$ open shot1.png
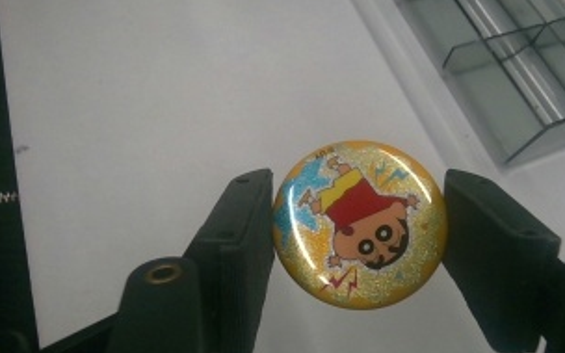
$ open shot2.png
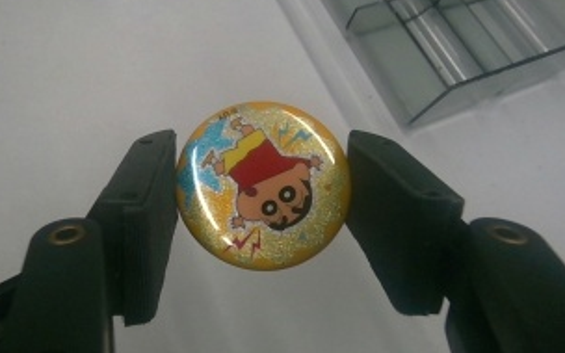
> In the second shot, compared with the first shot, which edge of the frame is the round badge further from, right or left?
right
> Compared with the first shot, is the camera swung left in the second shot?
no
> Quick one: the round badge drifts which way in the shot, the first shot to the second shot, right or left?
left
